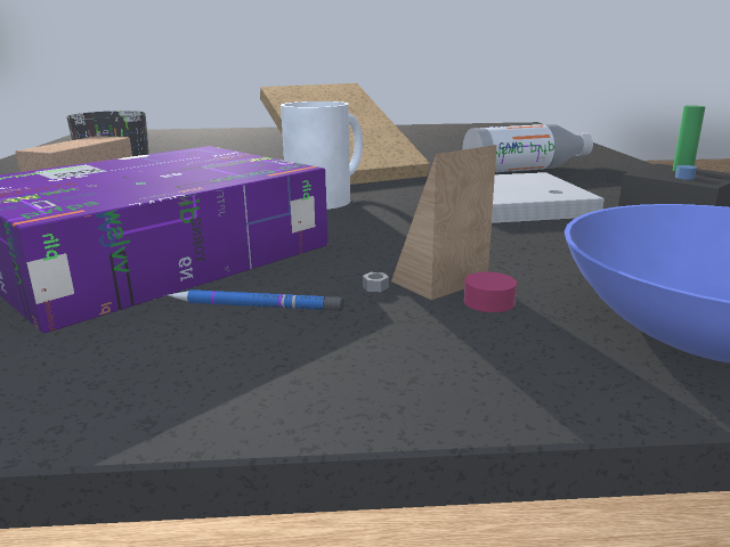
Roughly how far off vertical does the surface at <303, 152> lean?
0°

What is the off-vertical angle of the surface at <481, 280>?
90°

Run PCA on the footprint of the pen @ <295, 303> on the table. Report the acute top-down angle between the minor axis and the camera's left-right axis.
81°

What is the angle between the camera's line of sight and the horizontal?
21°

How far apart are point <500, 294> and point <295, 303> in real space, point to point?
128 millimeters

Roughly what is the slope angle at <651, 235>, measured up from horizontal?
57°

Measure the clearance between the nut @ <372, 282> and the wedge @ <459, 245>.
7 millimeters

